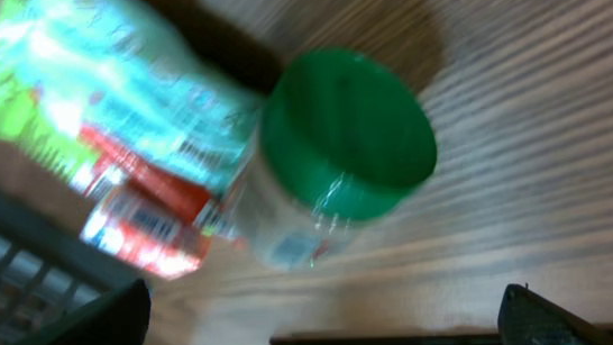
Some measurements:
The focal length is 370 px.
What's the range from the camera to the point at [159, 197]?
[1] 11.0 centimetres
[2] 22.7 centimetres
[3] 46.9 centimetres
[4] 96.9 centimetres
2
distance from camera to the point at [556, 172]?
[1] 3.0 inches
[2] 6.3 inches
2
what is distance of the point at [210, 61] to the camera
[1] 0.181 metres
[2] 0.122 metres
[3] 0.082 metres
1
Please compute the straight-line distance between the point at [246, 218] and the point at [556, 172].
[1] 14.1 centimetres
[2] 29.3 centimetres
1
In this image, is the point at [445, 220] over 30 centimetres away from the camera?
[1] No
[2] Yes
1
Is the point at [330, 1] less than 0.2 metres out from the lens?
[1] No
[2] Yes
2
